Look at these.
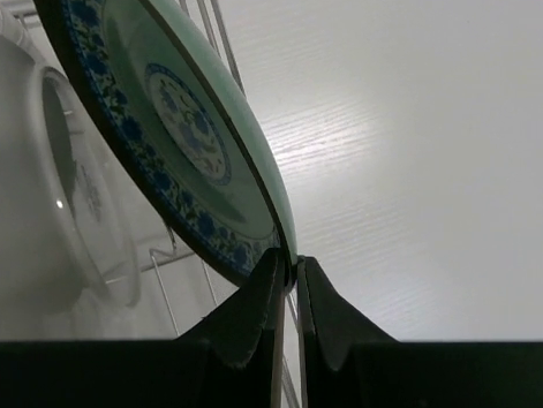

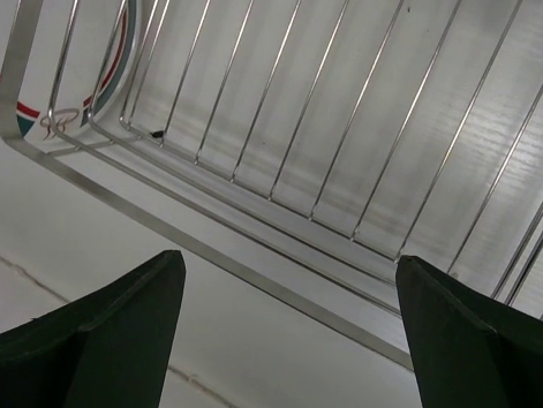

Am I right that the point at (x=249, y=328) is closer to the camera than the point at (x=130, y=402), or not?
No.
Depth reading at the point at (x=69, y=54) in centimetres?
36.7 centimeters.
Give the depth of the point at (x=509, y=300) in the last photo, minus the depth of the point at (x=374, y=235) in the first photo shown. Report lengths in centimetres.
-9.2 centimeters.
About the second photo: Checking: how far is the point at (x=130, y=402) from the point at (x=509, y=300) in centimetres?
23.9 centimeters.
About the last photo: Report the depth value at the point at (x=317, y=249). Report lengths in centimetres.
31.0 centimeters.
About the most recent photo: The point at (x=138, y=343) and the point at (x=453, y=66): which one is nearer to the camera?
The point at (x=138, y=343).
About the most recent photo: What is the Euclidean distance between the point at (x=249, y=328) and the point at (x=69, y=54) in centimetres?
25.8 centimeters.
